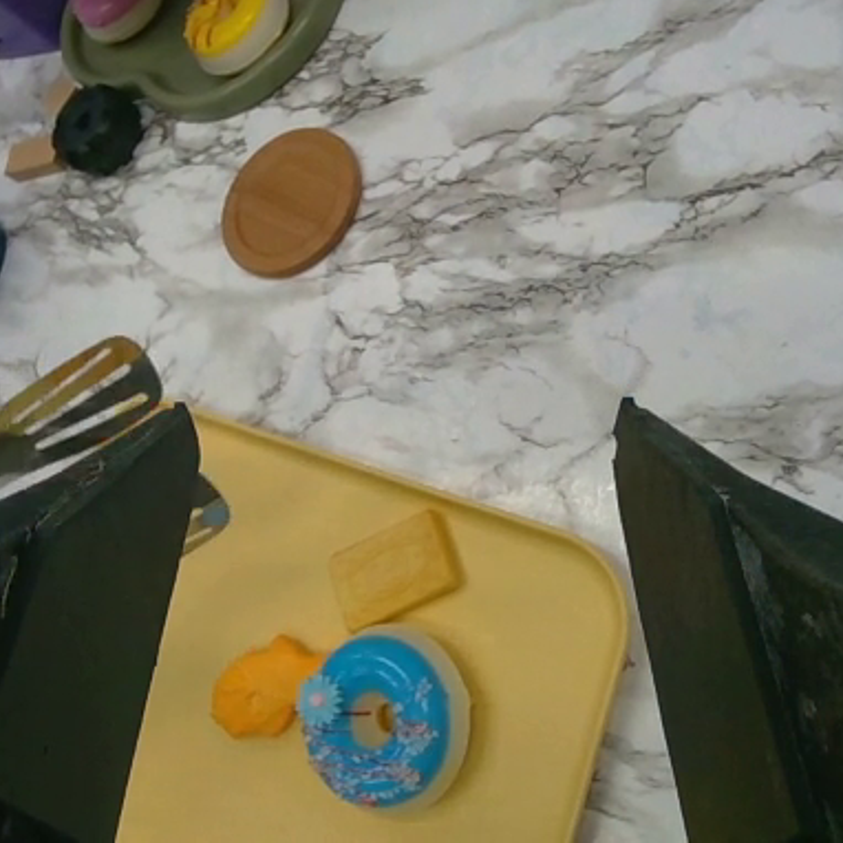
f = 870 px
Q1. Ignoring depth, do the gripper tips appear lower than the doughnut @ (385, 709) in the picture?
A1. no

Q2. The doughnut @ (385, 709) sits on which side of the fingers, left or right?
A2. left

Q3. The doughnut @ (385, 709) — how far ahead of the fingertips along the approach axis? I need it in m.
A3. 0.019

